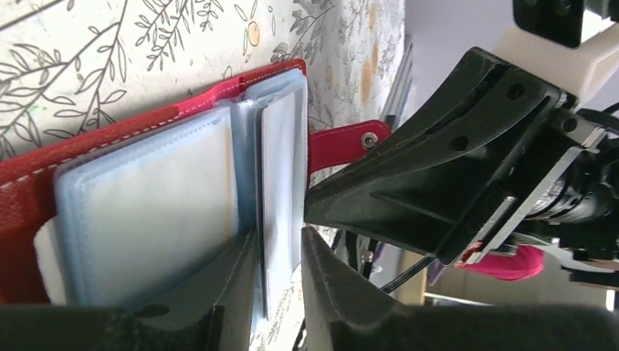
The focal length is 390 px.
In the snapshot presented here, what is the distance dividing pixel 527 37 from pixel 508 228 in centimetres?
9.4

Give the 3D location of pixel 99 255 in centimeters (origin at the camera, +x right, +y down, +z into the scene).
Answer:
(-4.3, 1.6, 7.7)

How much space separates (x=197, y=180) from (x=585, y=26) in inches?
6.83

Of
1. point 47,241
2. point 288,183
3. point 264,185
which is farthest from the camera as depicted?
point 288,183

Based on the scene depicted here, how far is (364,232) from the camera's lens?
20.4 centimetres

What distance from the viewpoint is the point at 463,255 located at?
20.9cm

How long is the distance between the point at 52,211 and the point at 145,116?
3.1 centimetres

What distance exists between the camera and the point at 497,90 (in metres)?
0.183

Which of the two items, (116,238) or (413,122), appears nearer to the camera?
(116,238)

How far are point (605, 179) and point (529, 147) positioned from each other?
0.073m

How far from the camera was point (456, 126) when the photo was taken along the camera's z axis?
18.7cm

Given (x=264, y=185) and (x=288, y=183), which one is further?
(x=288, y=183)

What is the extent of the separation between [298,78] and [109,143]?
94mm

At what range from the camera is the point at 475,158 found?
7.63 inches

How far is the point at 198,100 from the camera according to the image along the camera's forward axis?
0.371 ft

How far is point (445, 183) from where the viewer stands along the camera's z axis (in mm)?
202

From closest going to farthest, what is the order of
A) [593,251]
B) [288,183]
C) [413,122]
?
[288,183], [413,122], [593,251]

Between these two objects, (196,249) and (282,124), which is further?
(282,124)

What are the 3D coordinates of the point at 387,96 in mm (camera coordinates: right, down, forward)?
(89, -90, 457)

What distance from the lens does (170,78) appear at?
10.7 cm

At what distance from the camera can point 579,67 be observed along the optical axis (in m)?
0.178

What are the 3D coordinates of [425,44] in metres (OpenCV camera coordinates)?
(0.178, -0.202, 0.618)

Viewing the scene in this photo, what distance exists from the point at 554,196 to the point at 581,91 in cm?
6.5
